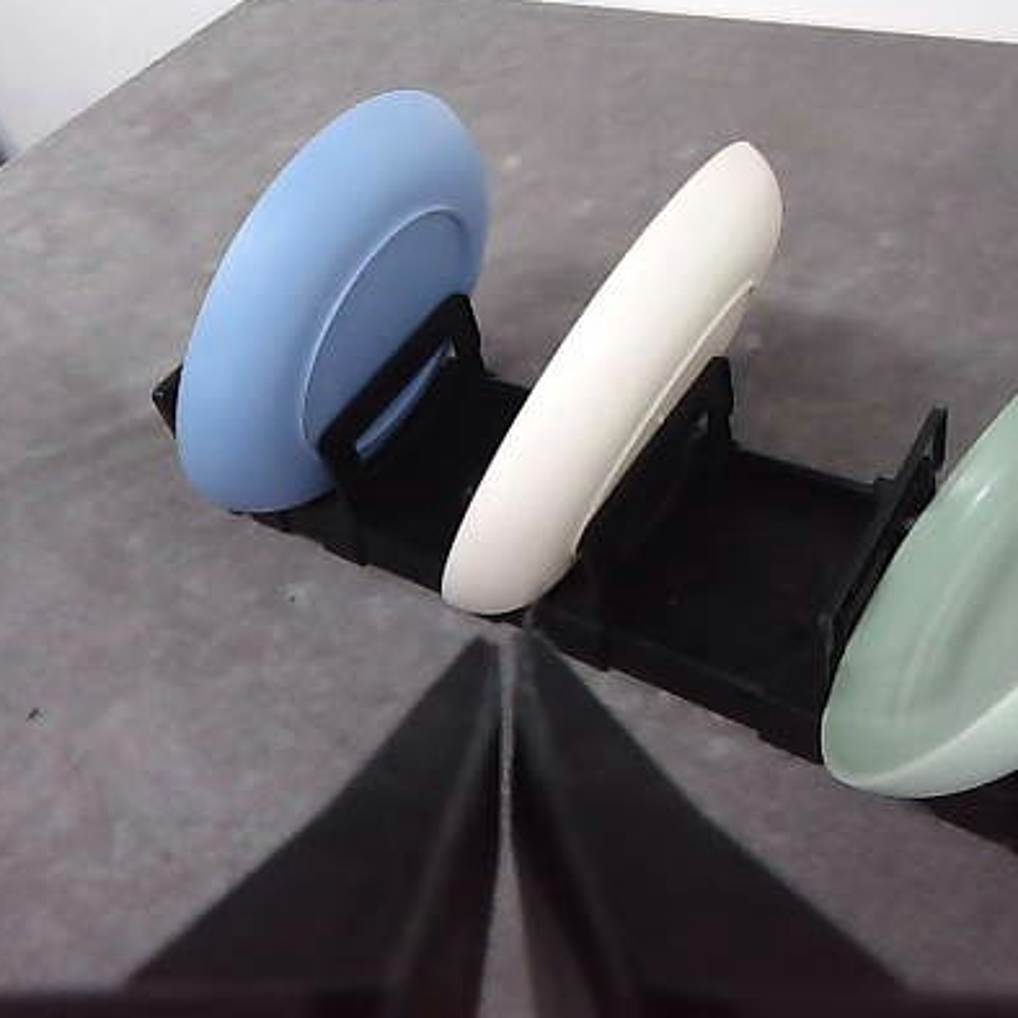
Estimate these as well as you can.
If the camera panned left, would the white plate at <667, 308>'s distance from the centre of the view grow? yes
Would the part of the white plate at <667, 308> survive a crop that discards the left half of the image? yes
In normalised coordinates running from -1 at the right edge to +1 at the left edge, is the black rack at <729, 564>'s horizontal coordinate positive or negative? negative
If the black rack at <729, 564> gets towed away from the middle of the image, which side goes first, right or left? right
